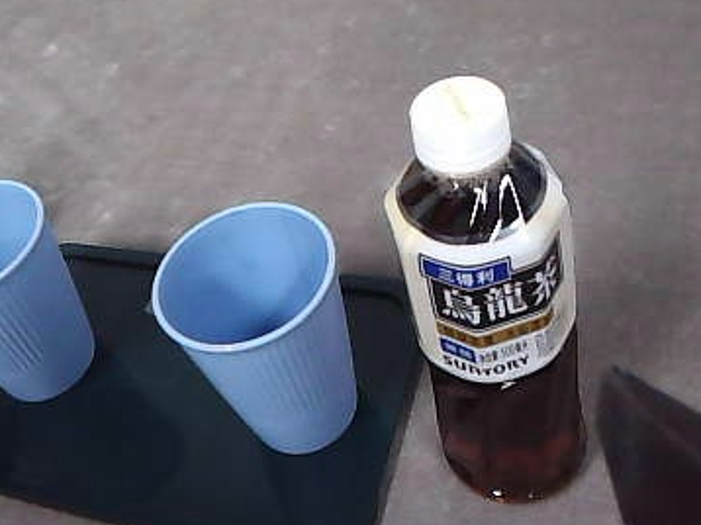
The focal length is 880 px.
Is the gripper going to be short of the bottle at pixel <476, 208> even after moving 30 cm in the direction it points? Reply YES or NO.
NO
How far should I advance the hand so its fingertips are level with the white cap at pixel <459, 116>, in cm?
16.2
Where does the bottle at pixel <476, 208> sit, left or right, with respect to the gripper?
right
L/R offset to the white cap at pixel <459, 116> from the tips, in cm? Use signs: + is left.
-5.1
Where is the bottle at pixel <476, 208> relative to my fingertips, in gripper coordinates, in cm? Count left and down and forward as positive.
[-5.8, 3.7, 15.8]
